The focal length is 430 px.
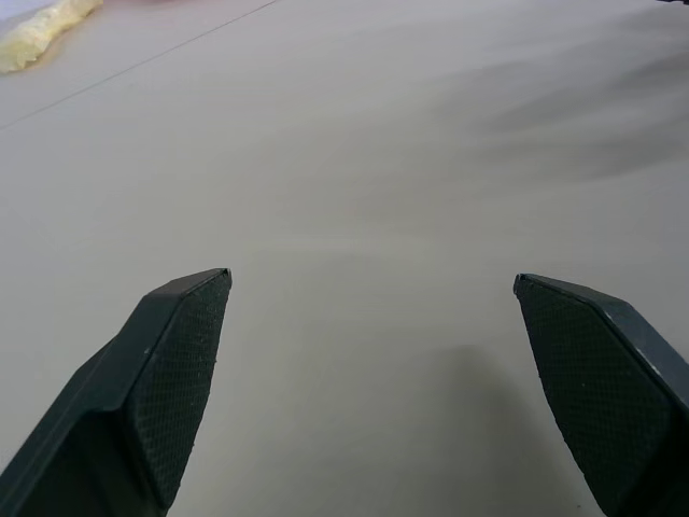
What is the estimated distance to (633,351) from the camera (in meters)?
0.06

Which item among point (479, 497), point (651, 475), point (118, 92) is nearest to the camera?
point (651, 475)

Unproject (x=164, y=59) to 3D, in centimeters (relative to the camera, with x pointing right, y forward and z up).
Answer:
(-15.8, 37.0, 17.6)

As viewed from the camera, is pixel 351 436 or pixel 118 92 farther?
pixel 118 92

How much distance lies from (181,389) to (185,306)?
0.01 metres

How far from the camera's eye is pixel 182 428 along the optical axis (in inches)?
2.80

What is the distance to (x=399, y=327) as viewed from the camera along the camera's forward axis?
12.8 cm

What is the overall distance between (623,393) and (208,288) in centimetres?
7.6

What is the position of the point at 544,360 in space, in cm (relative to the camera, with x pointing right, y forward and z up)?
(4.1, 8.7, -2.1)

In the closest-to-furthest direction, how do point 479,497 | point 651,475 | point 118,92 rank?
point 651,475 → point 479,497 → point 118,92

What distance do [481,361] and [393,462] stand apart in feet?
0.11

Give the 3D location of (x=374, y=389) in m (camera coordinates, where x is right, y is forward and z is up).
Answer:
(0.008, 0.116, -0.035)

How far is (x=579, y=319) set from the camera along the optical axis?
0.08 meters

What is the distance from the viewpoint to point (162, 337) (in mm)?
65

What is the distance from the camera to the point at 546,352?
0.09 metres

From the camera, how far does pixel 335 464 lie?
100 mm

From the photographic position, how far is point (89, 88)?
343mm

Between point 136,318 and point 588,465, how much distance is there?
0.08m

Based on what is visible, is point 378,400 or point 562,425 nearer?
point 562,425

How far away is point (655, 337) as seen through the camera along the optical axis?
0.07 meters

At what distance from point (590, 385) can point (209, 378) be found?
0.07 metres

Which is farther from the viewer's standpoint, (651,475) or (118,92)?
(118,92)

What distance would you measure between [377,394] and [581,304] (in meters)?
0.06
